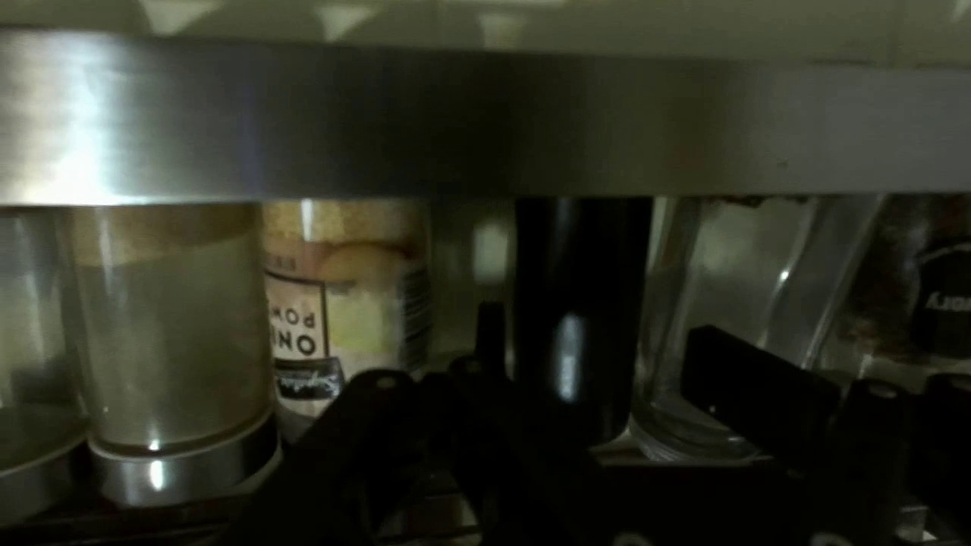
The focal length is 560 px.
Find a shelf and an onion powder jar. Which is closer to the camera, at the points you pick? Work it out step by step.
Shelf: pixel (485, 122), depth ~ 9.4 cm
Onion powder jar: pixel (348, 302), depth ~ 13.2 cm
Compare the depths: 9.4 < 13.2
Answer: shelf
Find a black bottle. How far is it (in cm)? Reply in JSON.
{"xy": [581, 302], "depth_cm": 14.7}
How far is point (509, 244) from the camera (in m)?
0.182
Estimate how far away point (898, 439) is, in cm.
9.8
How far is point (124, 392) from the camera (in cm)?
13.1
